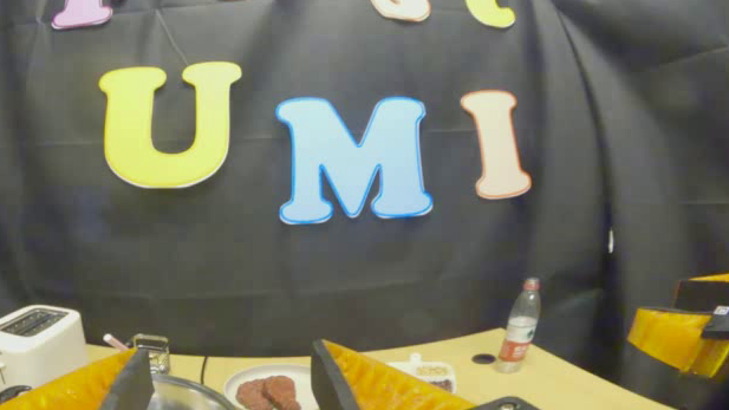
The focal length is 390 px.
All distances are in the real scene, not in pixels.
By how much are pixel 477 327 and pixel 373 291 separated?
36.5 cm

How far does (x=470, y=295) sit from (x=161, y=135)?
0.935 metres

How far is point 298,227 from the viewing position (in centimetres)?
86.7

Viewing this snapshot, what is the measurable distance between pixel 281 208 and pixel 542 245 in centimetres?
75.7

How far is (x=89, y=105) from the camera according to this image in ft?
2.305

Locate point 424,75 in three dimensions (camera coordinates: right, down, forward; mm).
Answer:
(183, -386, 972)

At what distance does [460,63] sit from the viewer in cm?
100.7

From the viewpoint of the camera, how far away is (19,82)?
24.65 inches

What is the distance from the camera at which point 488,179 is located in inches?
39.39

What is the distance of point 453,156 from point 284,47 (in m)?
0.541

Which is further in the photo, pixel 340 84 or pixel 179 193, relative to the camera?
pixel 340 84

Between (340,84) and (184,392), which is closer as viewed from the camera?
(184,392)

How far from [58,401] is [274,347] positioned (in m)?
0.864

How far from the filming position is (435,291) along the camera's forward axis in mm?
976

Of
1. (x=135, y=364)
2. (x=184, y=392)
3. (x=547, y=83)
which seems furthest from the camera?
(x=547, y=83)

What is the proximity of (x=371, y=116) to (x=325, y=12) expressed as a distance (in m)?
0.358

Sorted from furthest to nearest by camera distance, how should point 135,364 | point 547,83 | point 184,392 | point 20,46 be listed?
point 547,83 > point 20,46 > point 184,392 > point 135,364

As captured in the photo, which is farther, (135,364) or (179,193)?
(179,193)

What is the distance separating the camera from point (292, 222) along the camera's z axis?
0.862m

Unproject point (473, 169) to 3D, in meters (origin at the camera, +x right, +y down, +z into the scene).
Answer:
(0.300, -0.099, 1.000)

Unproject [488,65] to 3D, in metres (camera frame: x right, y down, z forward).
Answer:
(0.402, -0.443, 1.031)

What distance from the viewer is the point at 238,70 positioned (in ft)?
2.693

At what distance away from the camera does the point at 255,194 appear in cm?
83.5
